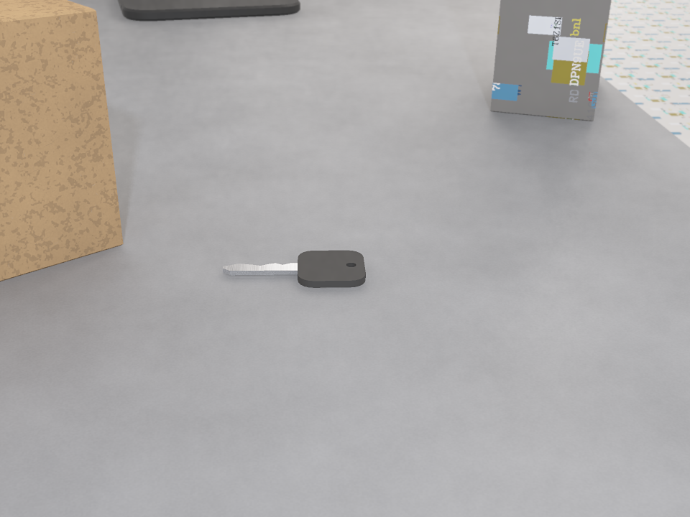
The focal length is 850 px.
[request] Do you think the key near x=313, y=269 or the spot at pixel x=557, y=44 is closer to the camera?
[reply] key near x=313, y=269
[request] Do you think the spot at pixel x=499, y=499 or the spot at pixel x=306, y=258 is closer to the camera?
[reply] spot at pixel x=499, y=499
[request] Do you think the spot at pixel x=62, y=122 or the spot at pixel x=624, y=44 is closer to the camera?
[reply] spot at pixel x=62, y=122
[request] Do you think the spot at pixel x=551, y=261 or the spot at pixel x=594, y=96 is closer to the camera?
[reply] spot at pixel x=551, y=261
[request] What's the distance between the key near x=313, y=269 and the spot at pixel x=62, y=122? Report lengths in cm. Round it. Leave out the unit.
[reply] 11
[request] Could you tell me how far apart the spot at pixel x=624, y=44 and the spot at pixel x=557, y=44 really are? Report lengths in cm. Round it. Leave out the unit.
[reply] 332
